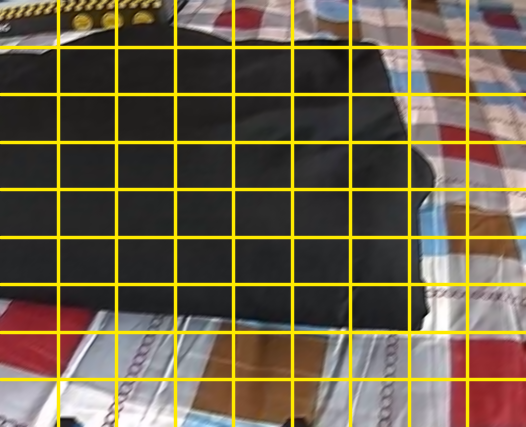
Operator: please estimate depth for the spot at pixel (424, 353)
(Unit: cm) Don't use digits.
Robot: Thirty-one centimetres
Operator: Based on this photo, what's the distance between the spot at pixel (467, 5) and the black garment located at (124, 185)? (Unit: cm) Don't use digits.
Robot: Eighty-one centimetres
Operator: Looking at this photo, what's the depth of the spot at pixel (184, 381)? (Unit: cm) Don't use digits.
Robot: Twenty-nine centimetres
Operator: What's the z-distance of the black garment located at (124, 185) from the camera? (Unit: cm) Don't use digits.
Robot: Thirty-one centimetres
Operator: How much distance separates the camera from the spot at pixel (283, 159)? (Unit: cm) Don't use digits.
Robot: Thirty-two centimetres
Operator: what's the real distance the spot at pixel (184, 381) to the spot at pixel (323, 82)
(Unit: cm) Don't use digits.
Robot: Twenty-seven centimetres
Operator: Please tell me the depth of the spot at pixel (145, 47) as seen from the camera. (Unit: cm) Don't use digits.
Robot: Forty-three centimetres
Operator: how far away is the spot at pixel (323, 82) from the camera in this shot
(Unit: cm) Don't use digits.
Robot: Forty-one centimetres
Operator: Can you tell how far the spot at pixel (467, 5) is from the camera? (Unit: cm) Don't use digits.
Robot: Eighty-three centimetres
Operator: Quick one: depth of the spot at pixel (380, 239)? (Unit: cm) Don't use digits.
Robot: Twenty-nine centimetres
